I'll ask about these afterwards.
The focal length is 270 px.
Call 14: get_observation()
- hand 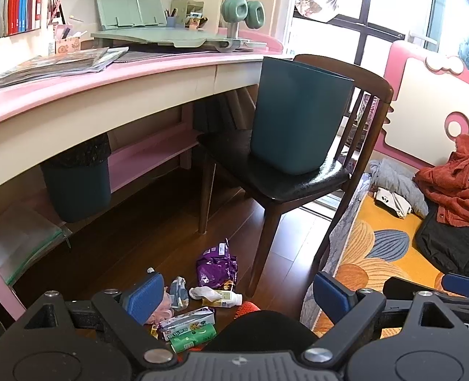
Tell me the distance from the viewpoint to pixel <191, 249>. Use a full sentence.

From the look of it, pixel <191, 249> is 1056 mm from the camera.

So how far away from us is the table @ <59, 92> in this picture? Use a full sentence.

The camera is separated from the table @ <59, 92> by 274 mm.

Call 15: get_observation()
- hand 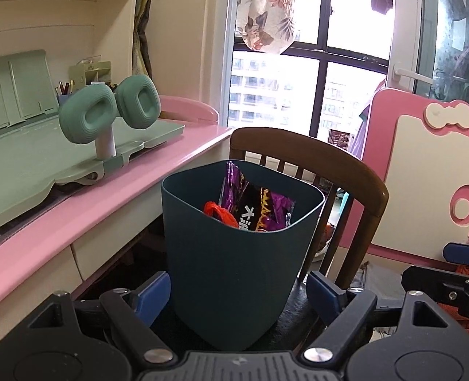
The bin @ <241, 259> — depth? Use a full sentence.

The bin @ <241, 259> lies at roughly 333 mm from the camera.

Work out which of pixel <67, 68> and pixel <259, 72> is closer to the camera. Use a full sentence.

Of pixel <259, 72> and pixel <67, 68>, the one nearer the lens is pixel <67, 68>.

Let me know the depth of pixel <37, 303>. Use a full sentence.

Pixel <37, 303> sits 247 mm from the camera.

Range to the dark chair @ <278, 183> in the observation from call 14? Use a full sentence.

The range from the camera to the dark chair @ <278, 183> in the observation from call 14 is 702 mm.

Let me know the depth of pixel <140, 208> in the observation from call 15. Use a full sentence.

From where the picture was taken, pixel <140, 208> in the observation from call 15 is about 432 mm away.

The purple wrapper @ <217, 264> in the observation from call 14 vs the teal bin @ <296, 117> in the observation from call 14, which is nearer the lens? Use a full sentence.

Comparing how far the purple wrapper @ <217, 264> in the observation from call 14 and the teal bin @ <296, 117> in the observation from call 14 are from the camera, the nearer is the teal bin.

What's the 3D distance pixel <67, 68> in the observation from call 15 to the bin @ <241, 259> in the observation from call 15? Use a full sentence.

In the real scene, pixel <67, 68> in the observation from call 15 and the bin @ <241, 259> in the observation from call 15 are separated by 836 mm, point to point.

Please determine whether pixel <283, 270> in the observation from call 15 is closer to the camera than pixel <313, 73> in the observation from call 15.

Yes.

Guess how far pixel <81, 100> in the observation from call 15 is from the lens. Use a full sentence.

The picture puts pixel <81, 100> in the observation from call 15 at a depth of 283 mm.

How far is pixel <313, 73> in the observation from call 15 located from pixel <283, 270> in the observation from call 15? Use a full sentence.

A straight line from pixel <313, 73> in the observation from call 15 to pixel <283, 270> in the observation from call 15 would be 2242 mm long.

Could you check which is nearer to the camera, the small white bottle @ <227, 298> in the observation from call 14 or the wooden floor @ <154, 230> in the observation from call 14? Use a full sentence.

The nearer to the camera, of the small white bottle @ <227, 298> in the observation from call 14 and the wooden floor @ <154, 230> in the observation from call 14, is the small white bottle.

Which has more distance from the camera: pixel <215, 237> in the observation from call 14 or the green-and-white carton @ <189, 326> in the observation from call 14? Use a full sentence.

Of the green-and-white carton @ <189, 326> in the observation from call 14 and pixel <215, 237> in the observation from call 14, the more remote from the camera is pixel <215, 237> in the observation from call 14.

